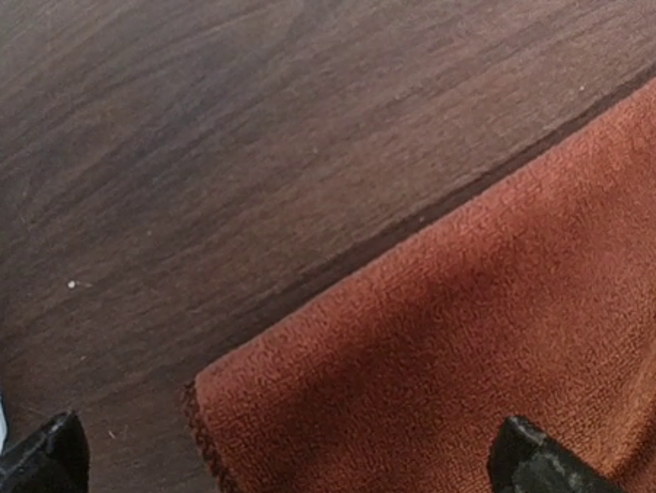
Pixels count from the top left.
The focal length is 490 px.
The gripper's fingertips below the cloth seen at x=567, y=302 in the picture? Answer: Yes.
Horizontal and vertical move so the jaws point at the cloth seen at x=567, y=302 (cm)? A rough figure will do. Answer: In its own frame, the gripper should go toward the cloth seen at x=567, y=302 by 7 centimetres to the right and 1 centimetre up.
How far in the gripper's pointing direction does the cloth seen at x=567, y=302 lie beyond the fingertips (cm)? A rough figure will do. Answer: The fingertips would draw even with the cloth seen at x=567, y=302 after a forward move of 3 centimetres.
